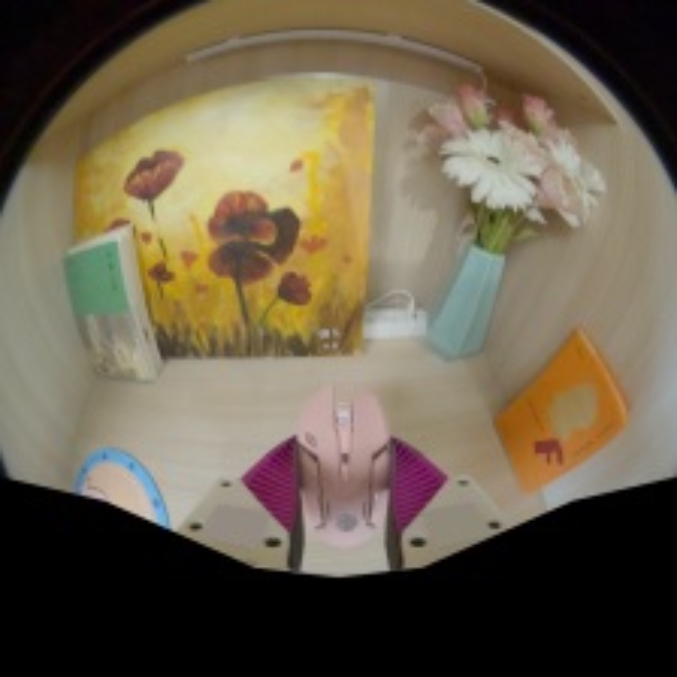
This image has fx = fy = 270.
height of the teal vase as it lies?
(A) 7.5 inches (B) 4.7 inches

A

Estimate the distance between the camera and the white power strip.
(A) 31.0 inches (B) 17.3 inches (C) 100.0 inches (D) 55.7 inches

B

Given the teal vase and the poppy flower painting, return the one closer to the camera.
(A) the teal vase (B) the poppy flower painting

B

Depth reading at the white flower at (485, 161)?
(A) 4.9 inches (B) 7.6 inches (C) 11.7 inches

B

